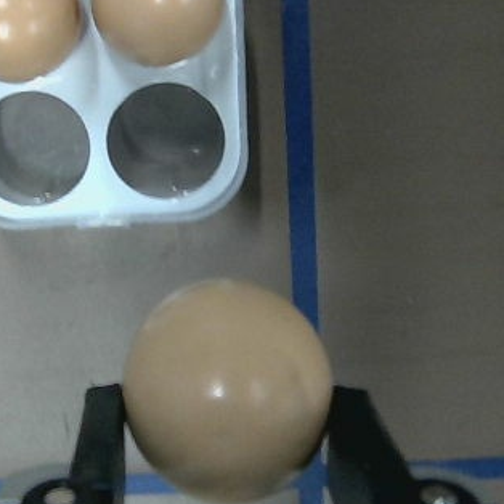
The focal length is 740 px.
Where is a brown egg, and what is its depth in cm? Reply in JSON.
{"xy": [225, 371], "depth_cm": 13.9}
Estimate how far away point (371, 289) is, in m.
0.288
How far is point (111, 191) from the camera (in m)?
0.254
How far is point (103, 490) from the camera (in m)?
0.113
